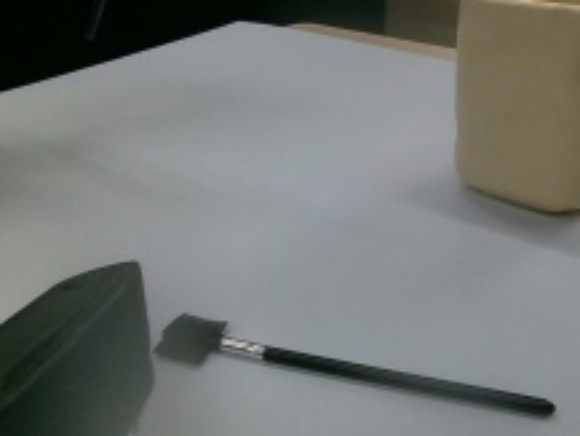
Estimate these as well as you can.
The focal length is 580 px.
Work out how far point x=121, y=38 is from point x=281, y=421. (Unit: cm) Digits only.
103.4
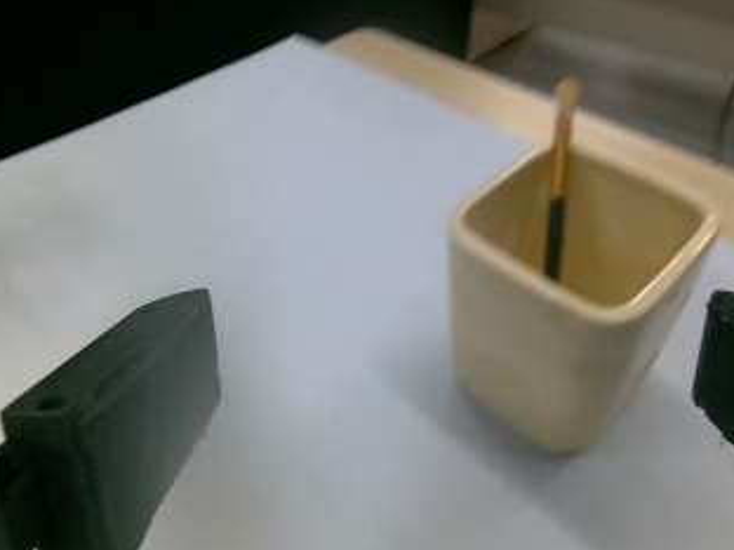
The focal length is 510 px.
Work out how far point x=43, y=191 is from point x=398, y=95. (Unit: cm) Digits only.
31.8
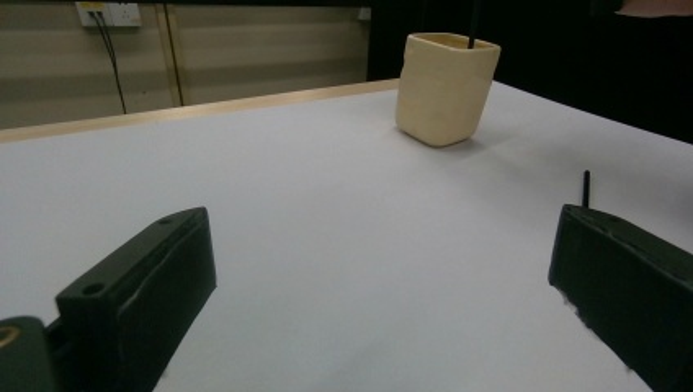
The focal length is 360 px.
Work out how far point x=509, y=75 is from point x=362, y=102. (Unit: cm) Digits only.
69.6
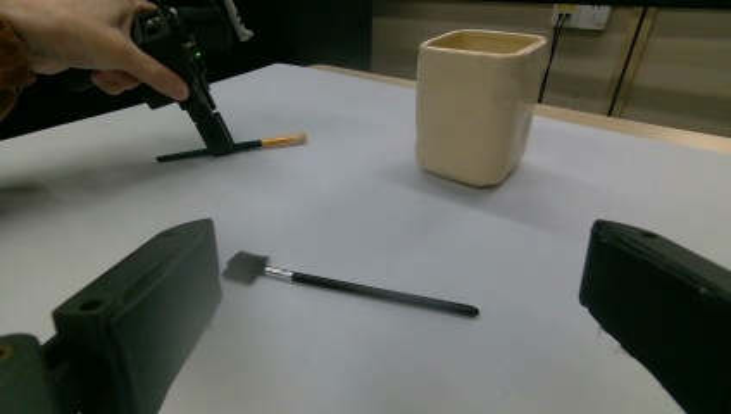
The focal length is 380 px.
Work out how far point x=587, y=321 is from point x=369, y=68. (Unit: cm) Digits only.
144.7
